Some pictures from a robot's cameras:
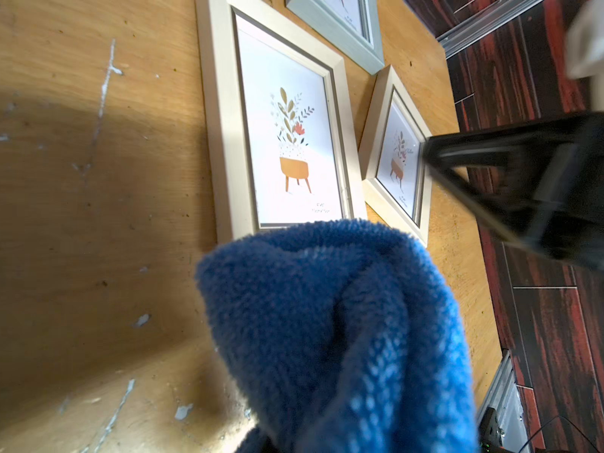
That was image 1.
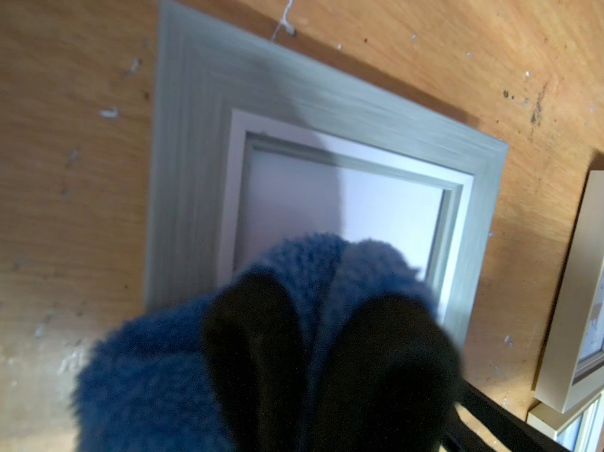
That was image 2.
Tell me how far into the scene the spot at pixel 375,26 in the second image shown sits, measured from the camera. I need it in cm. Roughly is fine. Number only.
10
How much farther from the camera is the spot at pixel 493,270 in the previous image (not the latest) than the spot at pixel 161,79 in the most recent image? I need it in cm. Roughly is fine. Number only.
54
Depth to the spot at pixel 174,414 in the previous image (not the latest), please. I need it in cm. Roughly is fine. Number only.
14
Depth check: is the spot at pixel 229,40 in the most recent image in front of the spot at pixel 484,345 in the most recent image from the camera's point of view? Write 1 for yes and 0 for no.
1
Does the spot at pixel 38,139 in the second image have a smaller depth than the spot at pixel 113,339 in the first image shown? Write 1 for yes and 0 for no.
1
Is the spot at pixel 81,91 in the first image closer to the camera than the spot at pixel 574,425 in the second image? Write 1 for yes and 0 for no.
1
